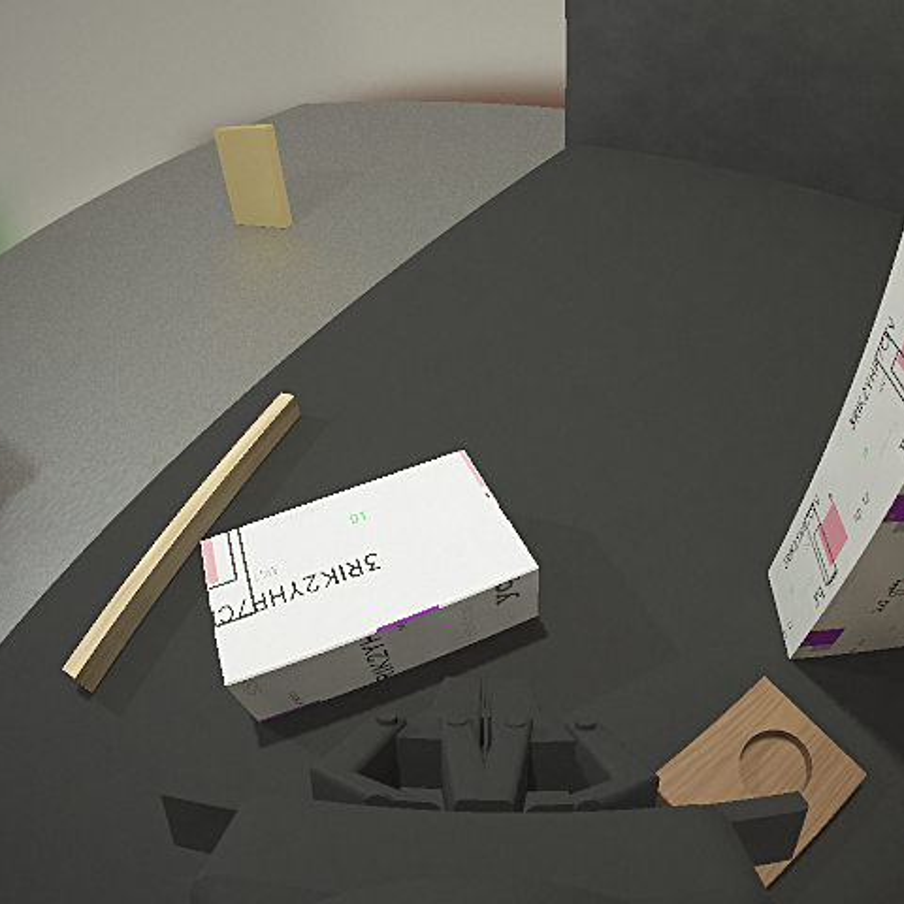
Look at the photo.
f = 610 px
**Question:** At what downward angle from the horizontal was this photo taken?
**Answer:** ~43 degrees

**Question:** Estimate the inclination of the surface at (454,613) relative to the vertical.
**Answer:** ~1 degree

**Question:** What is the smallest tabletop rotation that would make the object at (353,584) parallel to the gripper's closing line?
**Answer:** ~26 degrees

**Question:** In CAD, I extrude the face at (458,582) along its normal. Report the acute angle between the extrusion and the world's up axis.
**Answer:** ~0 degrees

